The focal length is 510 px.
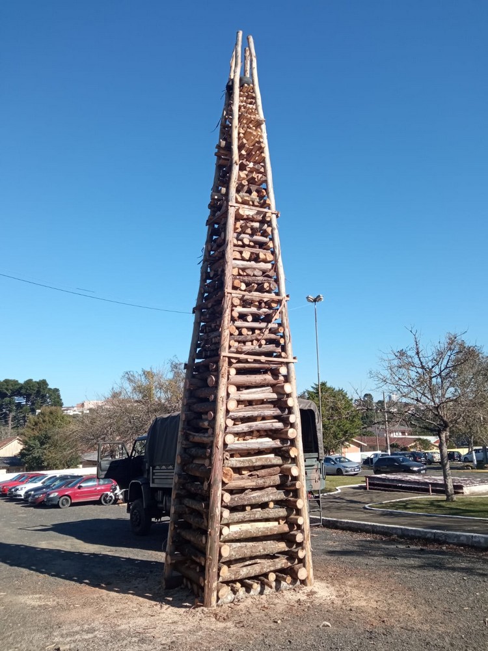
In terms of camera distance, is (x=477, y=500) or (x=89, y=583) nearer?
(x=89, y=583)

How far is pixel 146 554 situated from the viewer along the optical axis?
35.8ft

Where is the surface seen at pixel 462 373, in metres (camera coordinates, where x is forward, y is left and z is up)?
(16.89, -7.31, -1.60)

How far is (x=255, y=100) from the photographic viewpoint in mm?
9477

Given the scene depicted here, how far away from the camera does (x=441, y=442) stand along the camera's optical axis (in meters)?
16.6

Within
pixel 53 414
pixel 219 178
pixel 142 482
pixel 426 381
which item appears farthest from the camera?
pixel 53 414

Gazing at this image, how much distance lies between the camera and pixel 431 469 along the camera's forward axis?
4047 cm

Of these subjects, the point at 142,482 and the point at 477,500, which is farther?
the point at 477,500

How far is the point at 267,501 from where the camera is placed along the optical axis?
7.52 metres

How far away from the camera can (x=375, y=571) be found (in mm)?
8453

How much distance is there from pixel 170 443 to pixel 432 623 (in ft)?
25.1

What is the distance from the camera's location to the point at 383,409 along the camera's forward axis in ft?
57.0

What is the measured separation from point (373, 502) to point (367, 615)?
12494mm

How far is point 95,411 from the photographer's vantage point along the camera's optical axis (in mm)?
39469

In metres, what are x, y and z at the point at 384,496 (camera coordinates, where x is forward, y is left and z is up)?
(19.75, -5.48, -6.67)

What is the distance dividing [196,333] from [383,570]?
199 inches

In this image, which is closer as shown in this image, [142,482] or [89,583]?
[89,583]

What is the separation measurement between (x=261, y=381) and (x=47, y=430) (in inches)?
1668

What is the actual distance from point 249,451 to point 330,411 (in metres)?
21.0

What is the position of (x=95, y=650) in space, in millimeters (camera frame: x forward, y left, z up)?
(5605, 1648, -3595)

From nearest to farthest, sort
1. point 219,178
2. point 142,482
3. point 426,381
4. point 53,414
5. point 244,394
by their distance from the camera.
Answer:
point 244,394
point 219,178
point 142,482
point 426,381
point 53,414

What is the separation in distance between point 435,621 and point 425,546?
4.49 metres

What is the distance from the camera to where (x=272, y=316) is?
844 centimetres
